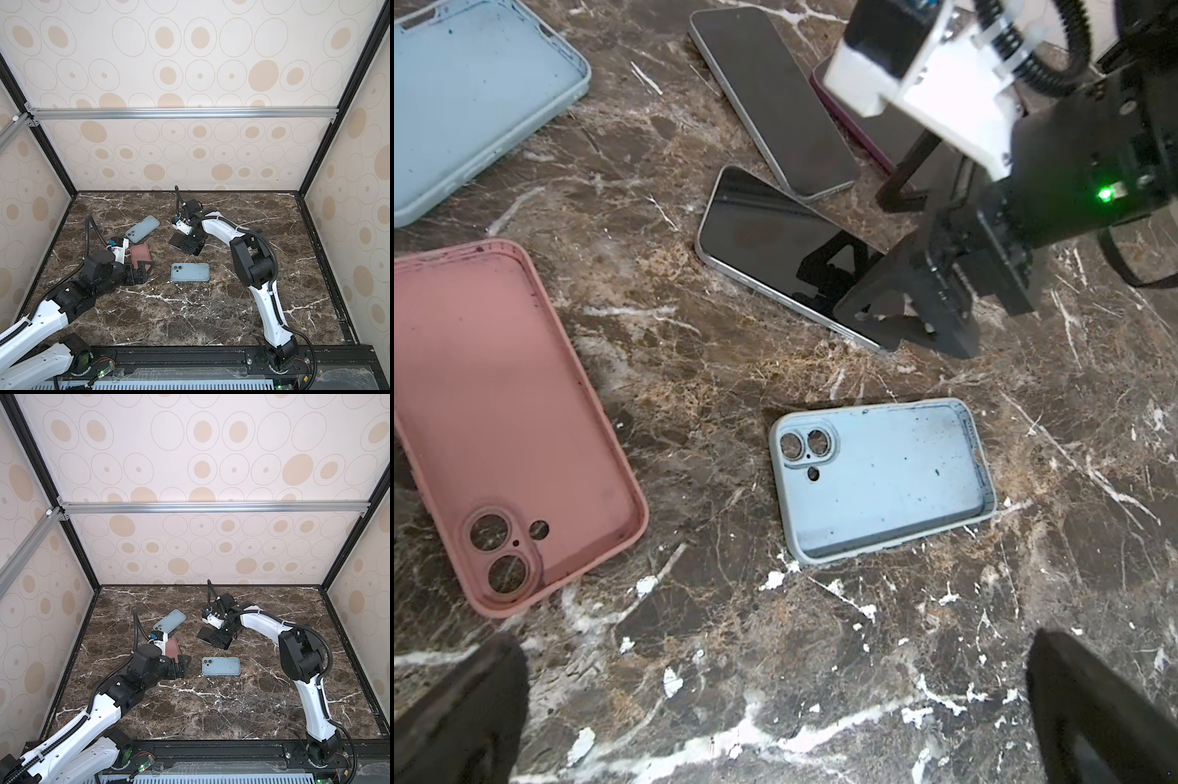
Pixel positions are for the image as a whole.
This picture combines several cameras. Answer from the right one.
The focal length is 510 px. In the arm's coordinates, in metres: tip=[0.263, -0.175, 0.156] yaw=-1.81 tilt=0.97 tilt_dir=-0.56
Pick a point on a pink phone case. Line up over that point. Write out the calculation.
Pink phone case: at (490, 422)
Where the gripper would land: (625, 650)
Gap right in the picture: about -0.069 m
Gap up in the picture: about 0.084 m
Picture right, in the arm's axes = (cos(yaw), sin(yaw)) = (cos(-1.81), sin(-1.81)) = (-0.237, -0.972)
Picture up, in the arm's axes = (-sin(yaw), cos(yaw)) = (0.972, -0.237)
Move = gap right * picture right + gap up * picture up = -0.069 * (-0.237, -0.972) + 0.084 * (0.972, -0.237) = (0.098, 0.047) m
New position = tip + move = (0.263, -0.175) + (0.098, 0.047) = (0.361, -0.128) m
Length of the move = sqrt(0.098^2 + 0.047^2) = 0.109 m
Already lined up (within 0.02 m)? 0.109 >= 0.02, so no
